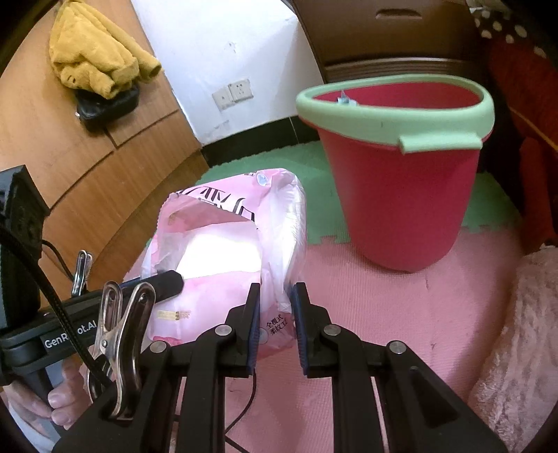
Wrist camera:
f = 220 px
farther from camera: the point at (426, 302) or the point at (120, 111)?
The point at (120, 111)
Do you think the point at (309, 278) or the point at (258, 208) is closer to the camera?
The point at (258, 208)
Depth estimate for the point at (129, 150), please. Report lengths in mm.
About 581mm
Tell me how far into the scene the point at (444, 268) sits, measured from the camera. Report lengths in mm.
About 264mm
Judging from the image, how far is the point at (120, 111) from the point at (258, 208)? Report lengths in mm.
About 680mm
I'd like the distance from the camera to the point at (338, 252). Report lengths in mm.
About 373mm
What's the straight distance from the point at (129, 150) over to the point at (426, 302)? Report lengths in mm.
About 906mm
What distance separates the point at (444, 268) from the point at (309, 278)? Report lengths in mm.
About 233mm
